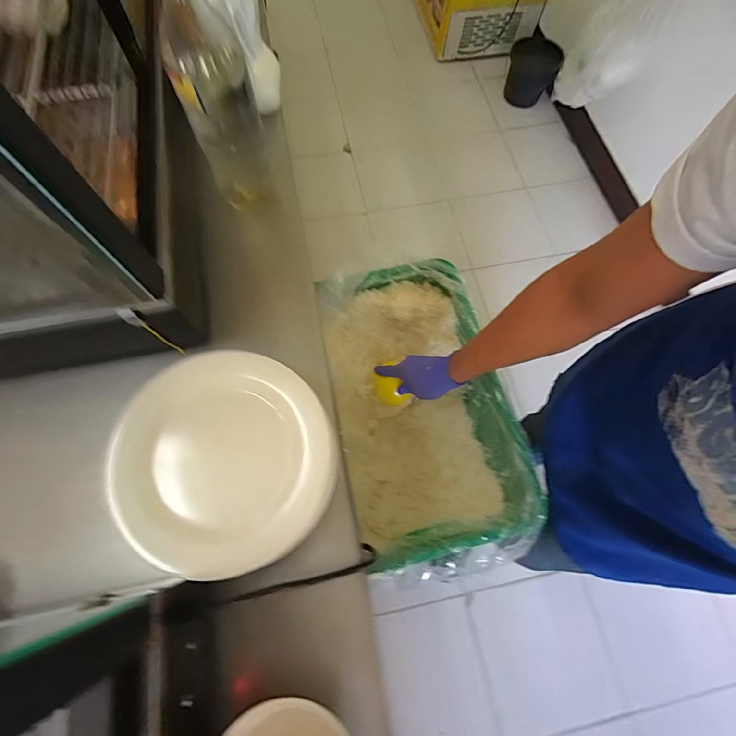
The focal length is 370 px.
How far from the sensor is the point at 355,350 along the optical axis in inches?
29.97

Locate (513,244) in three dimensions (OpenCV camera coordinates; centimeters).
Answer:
(65.7, -55.9, 166.3)

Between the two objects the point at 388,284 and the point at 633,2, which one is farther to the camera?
the point at 633,2

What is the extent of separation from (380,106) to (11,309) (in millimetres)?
1794

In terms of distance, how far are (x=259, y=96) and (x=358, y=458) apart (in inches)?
27.06

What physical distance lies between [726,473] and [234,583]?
472 millimetres

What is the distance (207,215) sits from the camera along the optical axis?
60.5 cm

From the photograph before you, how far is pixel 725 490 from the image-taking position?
324mm

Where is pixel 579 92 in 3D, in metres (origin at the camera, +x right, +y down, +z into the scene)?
(0.798, -1.041, 1.387)

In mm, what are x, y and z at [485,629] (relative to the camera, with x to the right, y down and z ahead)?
(394, 873, 1230)

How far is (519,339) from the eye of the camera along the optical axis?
1.519ft

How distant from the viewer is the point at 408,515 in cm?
71.1

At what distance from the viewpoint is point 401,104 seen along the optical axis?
5.724ft

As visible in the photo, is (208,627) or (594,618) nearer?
(208,627)

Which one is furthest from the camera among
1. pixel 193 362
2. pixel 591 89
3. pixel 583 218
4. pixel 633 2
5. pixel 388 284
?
pixel 583 218

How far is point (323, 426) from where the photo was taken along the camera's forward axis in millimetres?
480

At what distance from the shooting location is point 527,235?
1.66 metres

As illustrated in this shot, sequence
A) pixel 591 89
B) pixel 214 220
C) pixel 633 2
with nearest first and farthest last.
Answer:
1. pixel 214 220
2. pixel 633 2
3. pixel 591 89

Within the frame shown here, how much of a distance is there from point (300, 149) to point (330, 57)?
49.7 centimetres

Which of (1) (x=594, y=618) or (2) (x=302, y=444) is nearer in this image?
(2) (x=302, y=444)

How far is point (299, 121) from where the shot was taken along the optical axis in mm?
1619

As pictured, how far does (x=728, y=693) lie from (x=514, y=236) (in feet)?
5.57

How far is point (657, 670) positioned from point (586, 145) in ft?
6.50
